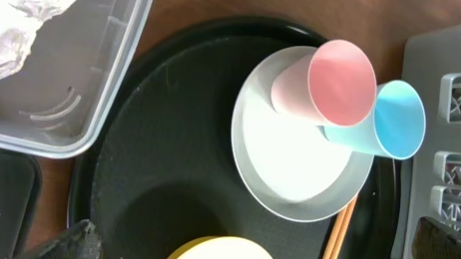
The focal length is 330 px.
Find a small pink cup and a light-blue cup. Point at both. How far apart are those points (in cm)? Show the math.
Small pink cup: pixel (323, 90), depth ≈ 28.3 cm
Light-blue cup: pixel (388, 135), depth ≈ 33.3 cm
Offset in the image plane ≈ 8.8 cm
Depth offset = 33.3 - 28.3 = 5.0 cm
Distance = √(offset in the image plane² + depth offset²) = √(8.8² + 5.0²) = 10.1 cm
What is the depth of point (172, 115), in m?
0.303
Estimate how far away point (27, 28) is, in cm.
23.3
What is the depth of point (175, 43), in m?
0.294
